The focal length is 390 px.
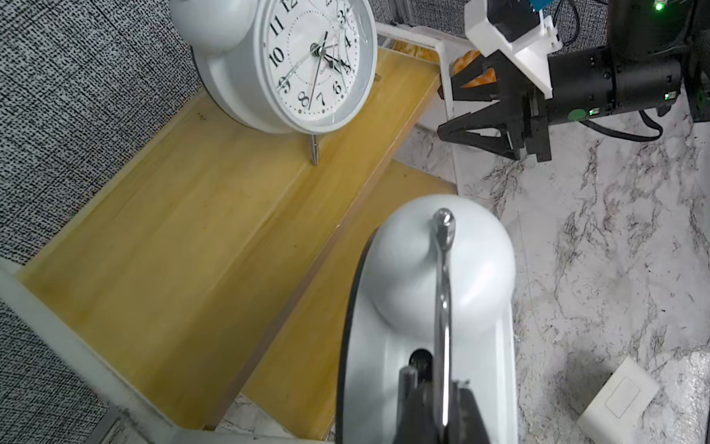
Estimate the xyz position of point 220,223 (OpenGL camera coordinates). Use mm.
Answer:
(-88, 1, -297)

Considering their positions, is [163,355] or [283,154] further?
[283,154]

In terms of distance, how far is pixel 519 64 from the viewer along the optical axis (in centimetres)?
26.8

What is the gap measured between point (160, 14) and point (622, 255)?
2.292ft

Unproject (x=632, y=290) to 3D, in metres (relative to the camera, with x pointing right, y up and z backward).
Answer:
(0.381, -0.090, -0.481)

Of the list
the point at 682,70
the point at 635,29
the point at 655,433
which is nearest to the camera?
the point at 635,29

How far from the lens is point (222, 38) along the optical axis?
220 mm

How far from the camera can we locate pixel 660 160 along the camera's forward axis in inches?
21.17

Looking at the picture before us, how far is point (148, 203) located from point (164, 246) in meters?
0.040

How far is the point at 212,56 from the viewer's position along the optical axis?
0.232m

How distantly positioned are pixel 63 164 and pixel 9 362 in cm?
22.2

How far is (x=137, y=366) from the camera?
25.9 cm

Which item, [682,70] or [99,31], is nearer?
[682,70]

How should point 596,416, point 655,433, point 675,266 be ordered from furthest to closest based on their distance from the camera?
point 675,266 → point 655,433 → point 596,416

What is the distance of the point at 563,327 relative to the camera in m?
0.493

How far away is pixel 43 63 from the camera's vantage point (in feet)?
1.607

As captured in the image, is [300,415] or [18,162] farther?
[18,162]

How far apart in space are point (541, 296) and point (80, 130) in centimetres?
62.1

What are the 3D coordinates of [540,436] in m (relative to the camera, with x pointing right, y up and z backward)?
(0.225, -0.240, -0.456)

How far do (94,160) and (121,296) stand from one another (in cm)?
35.5

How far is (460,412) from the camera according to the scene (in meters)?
0.082

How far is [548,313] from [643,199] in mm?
230

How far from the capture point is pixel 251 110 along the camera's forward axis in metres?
0.253
